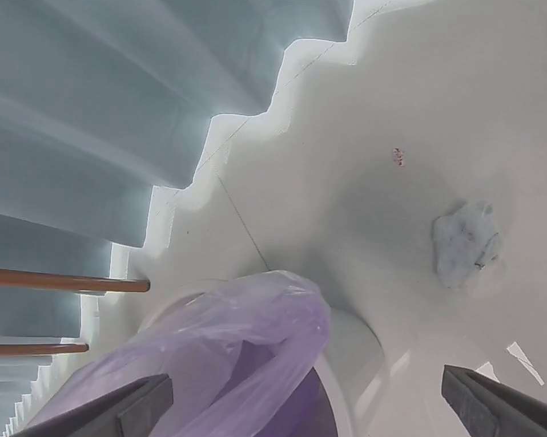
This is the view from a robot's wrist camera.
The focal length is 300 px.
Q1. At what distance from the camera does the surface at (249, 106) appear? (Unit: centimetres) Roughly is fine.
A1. I'd estimate 52 centimetres.

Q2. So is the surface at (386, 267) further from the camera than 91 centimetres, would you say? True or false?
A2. false

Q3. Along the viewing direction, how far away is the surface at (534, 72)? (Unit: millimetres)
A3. About 330 millimetres from the camera.

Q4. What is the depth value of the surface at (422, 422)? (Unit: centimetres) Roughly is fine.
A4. The camera is 30 centimetres from the surface at (422, 422).

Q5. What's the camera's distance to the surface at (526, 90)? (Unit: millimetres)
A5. I'd estimate 332 millimetres.

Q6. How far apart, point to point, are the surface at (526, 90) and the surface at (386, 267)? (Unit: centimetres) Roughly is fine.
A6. Somewhere around 35 centimetres.

